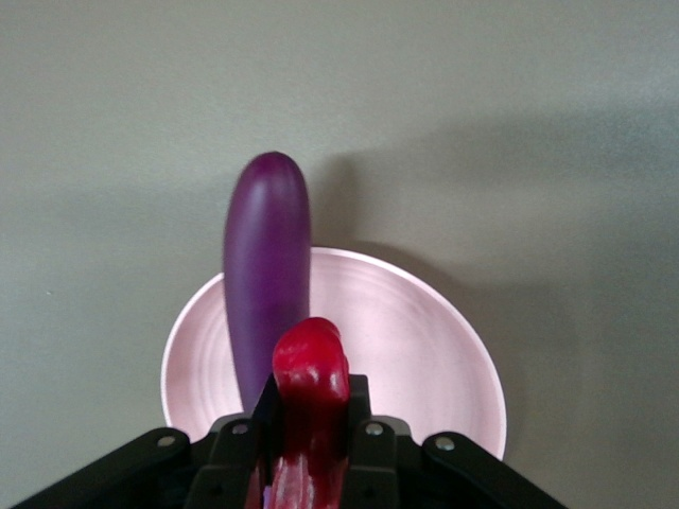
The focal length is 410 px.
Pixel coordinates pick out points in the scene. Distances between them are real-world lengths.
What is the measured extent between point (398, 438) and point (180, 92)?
21.4 cm

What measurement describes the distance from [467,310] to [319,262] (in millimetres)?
87

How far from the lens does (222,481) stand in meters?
0.088

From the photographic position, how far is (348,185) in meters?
0.226

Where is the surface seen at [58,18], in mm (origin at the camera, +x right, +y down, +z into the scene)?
(-164, -139, 236)

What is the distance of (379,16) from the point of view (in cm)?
20.5

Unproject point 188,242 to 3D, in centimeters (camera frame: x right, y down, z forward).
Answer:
(-9.5, -1.0, 25.3)

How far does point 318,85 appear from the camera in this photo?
0.217 meters

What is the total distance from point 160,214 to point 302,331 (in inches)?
6.17

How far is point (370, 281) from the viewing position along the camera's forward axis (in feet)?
0.721

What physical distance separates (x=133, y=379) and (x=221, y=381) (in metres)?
0.075

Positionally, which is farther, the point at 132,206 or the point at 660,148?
the point at 132,206

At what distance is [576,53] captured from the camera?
193 millimetres

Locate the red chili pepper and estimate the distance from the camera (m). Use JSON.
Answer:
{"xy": [310, 372], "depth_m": 0.135}

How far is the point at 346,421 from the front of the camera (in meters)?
0.139

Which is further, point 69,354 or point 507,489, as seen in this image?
point 69,354

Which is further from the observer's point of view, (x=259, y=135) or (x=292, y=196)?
(x=259, y=135)

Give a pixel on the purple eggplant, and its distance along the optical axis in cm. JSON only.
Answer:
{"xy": [265, 286], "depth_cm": 17.9}

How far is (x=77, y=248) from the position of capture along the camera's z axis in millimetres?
269
